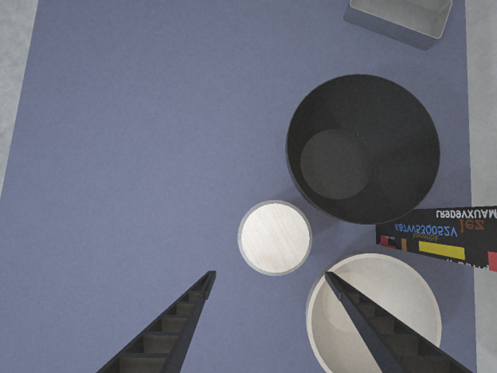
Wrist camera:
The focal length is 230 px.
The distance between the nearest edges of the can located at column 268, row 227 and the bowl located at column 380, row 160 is 1.8 centimetres.
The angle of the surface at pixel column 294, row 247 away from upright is 90°.
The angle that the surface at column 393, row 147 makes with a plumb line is 27°.
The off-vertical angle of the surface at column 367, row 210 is 25°.
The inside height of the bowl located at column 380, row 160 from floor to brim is 8.3 centimetres.
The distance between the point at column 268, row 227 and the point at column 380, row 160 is 21.6 centimetres.
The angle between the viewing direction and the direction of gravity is 7°.
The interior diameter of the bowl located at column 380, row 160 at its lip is 17.3 centimetres.
